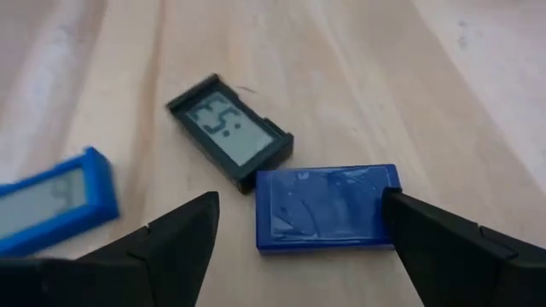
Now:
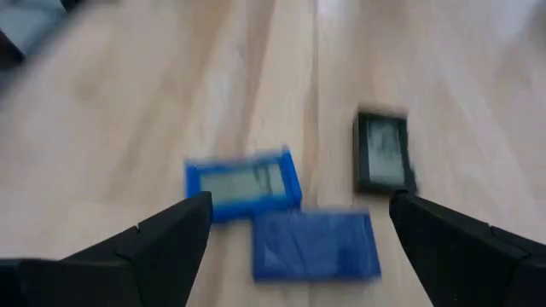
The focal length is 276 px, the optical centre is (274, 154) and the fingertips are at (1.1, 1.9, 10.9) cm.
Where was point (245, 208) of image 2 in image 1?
[35, 235]
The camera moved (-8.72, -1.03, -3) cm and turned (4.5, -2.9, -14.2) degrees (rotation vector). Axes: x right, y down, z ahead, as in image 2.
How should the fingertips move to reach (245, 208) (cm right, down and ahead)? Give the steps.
Same point in image 1: (35, 235)
Lens distortion: small
Corrected for the turn = (35, 235) rotated by (-4.5, 2.9, 14.2) degrees = (40, 196)
Disparity in x = 40 - 245 = -205 px
Pixels from centre = 40 - 274 = -234 px
Depth = (focal length · move right - pixels from centre · move ahead) / disparity = (276 · (-8.72) - (-234) · (-3)) / (-205) = (-2406.72 - 702) / (-205) = -3108.72 / (-205) = 15.2 cm
Right of the camera = (x - centre x) · depth / focal length = (245 - 274) · 15.2 / 276 = -1.6 cm
Down from the camera = (y - centre y) · depth / focal length = (208 - 154) · 15.2 / 276 = 3.0 cm
Offset = (right, down, depth) - fingertips = (-1.6, 3.0, 15.2) - (1.1, 1.9, 10.9) = (-2.7, 1.1, 4.3) cm
If I closed now, would that point be between the fingertips? no
